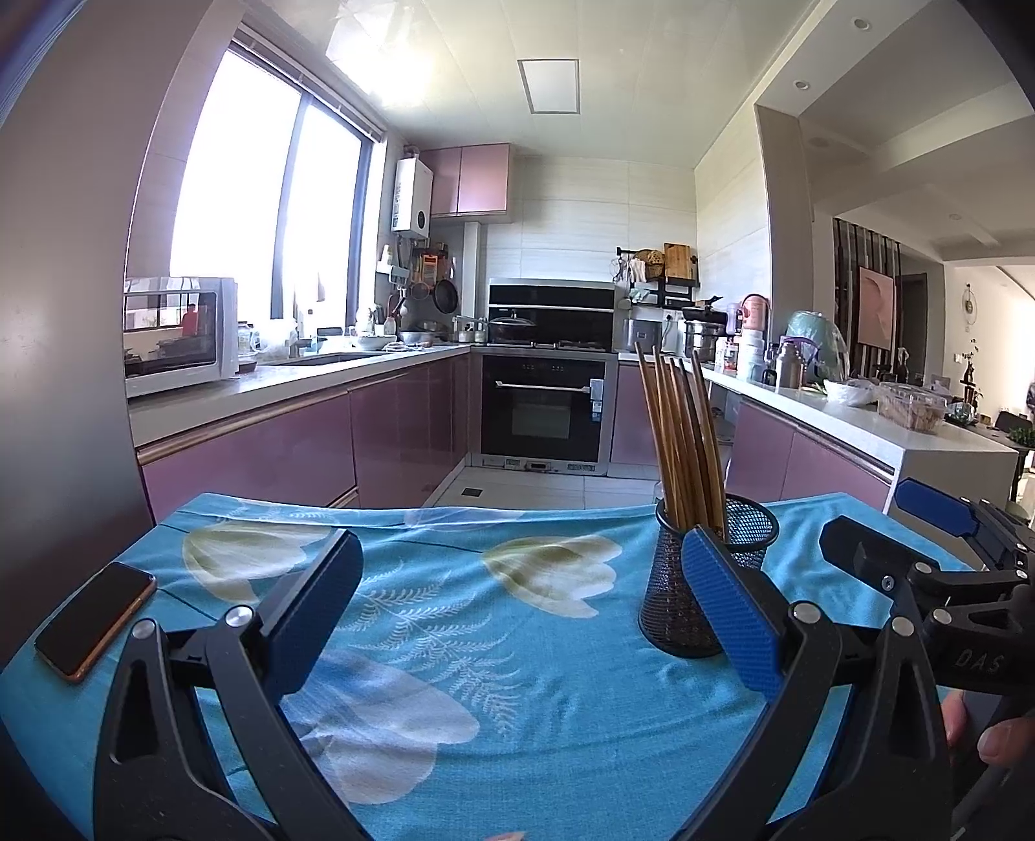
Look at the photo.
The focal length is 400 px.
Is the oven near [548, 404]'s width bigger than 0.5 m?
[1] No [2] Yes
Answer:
[2] Yes
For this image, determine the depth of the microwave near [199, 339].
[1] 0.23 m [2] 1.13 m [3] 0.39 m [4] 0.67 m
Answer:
[4] 0.67 m
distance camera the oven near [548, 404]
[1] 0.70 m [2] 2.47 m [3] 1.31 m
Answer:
[2] 2.47 m
